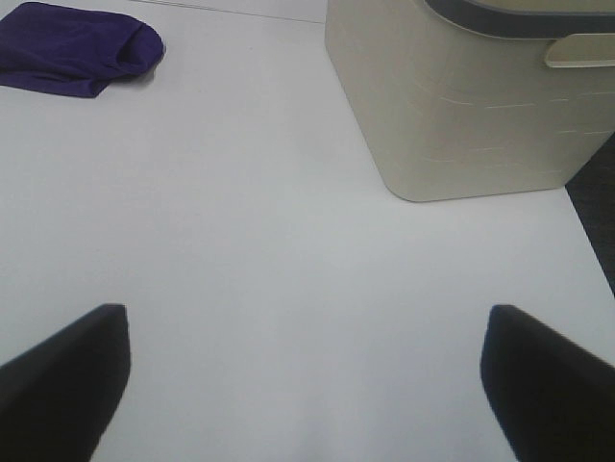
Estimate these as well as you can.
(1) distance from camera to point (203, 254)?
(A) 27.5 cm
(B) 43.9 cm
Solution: (B)
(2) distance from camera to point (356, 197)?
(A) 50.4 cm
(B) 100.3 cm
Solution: (A)
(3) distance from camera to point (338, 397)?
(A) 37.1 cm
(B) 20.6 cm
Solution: (A)
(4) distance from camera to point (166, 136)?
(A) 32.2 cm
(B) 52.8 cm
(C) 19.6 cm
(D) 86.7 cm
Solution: (B)
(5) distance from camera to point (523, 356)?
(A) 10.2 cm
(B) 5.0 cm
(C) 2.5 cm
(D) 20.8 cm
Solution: (A)
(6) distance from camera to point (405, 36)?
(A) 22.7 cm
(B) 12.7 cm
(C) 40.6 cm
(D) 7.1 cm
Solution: (C)
